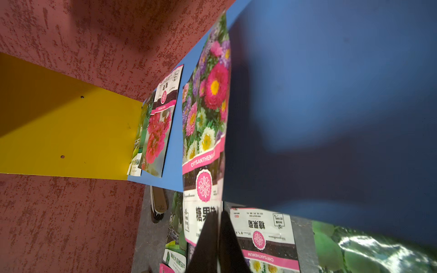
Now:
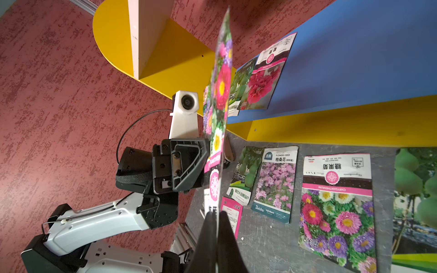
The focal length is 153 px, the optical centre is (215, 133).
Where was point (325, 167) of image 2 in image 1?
[250, 225]
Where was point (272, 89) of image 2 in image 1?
[164, 147]
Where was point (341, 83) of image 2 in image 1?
hidden
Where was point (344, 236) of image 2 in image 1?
out of view
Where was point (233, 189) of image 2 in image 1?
[169, 252]
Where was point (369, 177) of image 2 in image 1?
[292, 241]
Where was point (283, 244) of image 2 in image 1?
out of view
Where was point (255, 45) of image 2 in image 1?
[164, 68]
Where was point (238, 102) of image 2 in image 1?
[140, 156]
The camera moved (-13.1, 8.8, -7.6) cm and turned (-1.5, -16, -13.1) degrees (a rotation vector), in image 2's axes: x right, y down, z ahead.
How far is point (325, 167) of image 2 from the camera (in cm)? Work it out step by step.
In image 1: (250, 225)
Lens distortion: small, but non-square pixels can throw off triangulation
Depth ≈ 31.3 cm
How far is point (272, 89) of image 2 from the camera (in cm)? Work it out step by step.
In image 1: (164, 147)
Lens distortion: small
With the camera's turn undone = (164, 147) rotated by (1.5, 16, 13.1) degrees = (207, 136)
Parallax in x = 207 - 272 = -65 px
Pixels from centre = 207 - 215 = -8 px
Depth = (focal length × move right - pixels from centre × move ahead) / parallax = (153 × (-13.1) - (-8) × (-7.6)) / (-65) = (-2004.3 - 60.8) / (-65) = -2065.1 / (-65) = 31.8 cm
